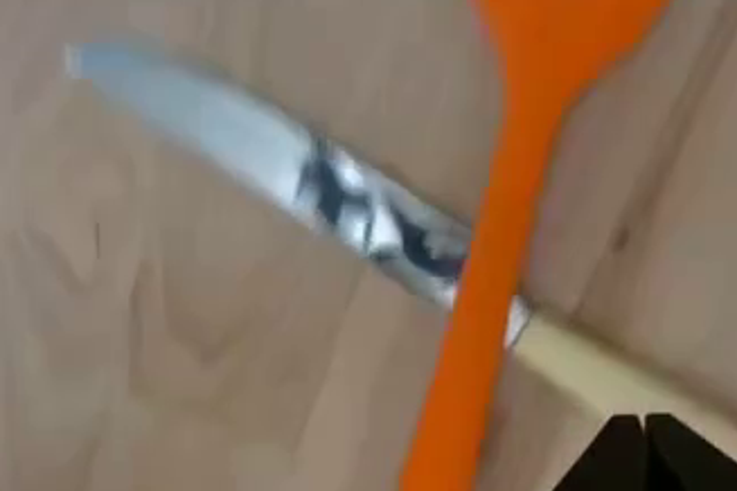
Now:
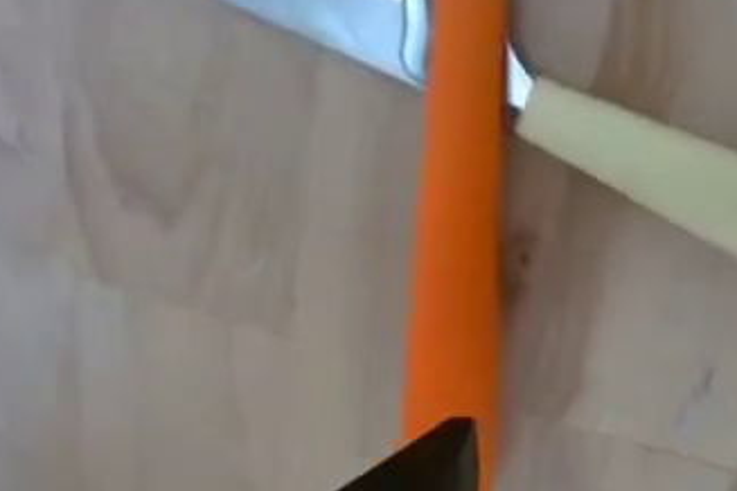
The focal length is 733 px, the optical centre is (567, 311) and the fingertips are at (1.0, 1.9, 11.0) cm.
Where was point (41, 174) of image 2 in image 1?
[104, 306]
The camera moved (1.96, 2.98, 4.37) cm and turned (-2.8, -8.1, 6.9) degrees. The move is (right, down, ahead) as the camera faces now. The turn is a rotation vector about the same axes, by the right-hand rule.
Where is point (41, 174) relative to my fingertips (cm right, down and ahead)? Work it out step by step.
In image 1: (104, 306)
Lens distortion: small
Without the rotation = (104, 306) rotated by (2.8, 8.1, -6.9) degrees = (238, 318)
Shift in x = 238 - 41 = 197 px
Pixels from centre = 238 - 567 = -329 px
Depth = (focal length × move right - pixels from centre × move ahead) / shift = (733 × 1.96 - (-329) × 4.37) / 197 = (1436.68 - (-1437.73)) / 197 = 2874.41 / 197 = 14.6 cm
Right of the camera = (x - centre x) × depth / focal length = (41 - 567) × 14.6 / 733 = -10.5 cm
Down from the camera = (y - centre y) × depth / focal length = (174 - 311) × 14.6 / 733 = -2.7 cm
From the fingertips = (right, down, depth) - fingertips = (-10.5, -2.7, 14.6) - (1.0, 1.9, 11.0) = (-11.5, -4.6, 3.6) cm
Between the fingers? no
